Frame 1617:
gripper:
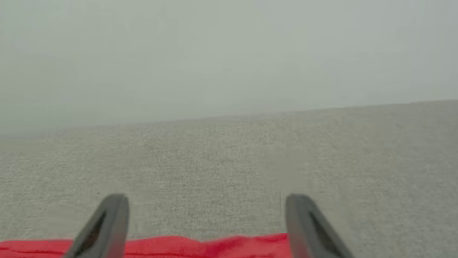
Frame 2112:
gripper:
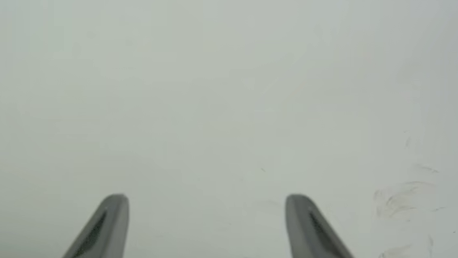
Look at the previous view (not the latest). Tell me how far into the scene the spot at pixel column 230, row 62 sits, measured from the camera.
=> 57.3 cm.
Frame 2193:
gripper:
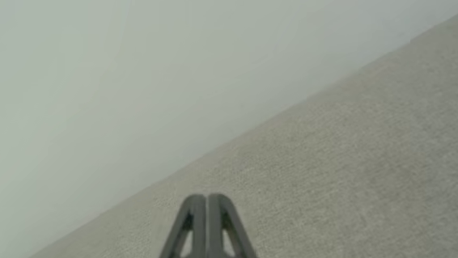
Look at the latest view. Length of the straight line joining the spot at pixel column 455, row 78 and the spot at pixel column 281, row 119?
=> 18.0 cm.
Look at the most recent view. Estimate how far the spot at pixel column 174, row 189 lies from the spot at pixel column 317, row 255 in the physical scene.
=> 22.5 cm.
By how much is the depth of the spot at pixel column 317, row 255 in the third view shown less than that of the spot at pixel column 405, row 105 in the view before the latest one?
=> 34.1 cm.
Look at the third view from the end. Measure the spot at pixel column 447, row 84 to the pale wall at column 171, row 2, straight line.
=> 40.3 cm.
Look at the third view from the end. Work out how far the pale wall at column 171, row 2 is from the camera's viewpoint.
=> 53.6 cm.
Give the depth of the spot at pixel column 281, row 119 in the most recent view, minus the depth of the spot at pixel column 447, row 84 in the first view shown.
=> -13.9 cm.
